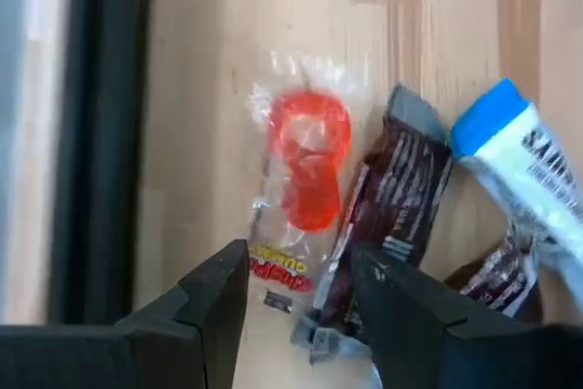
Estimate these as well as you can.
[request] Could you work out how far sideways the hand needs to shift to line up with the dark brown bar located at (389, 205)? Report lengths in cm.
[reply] right by 2.6 cm
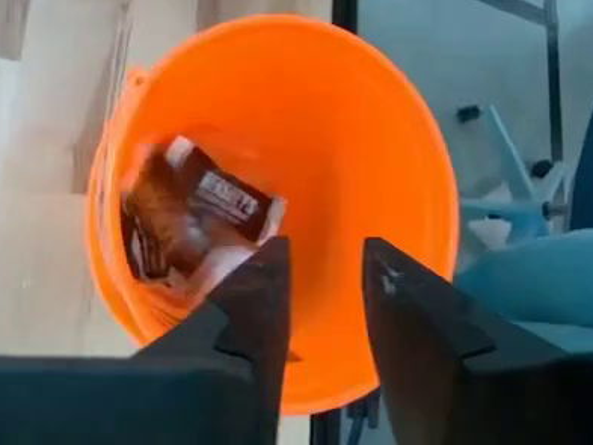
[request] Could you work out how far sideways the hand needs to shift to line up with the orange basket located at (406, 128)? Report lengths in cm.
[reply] right by 4.2 cm
